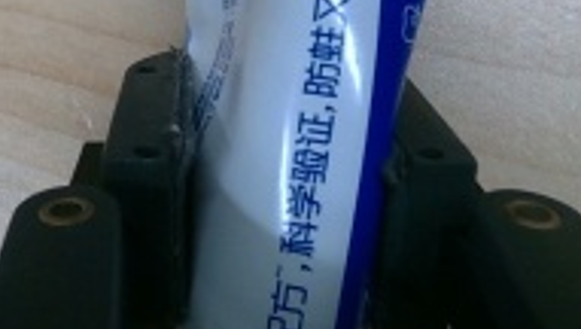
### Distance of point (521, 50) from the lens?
About 11.8 cm.

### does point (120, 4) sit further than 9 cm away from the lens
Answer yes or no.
Yes.

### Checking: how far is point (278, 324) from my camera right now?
About 7.5 cm.

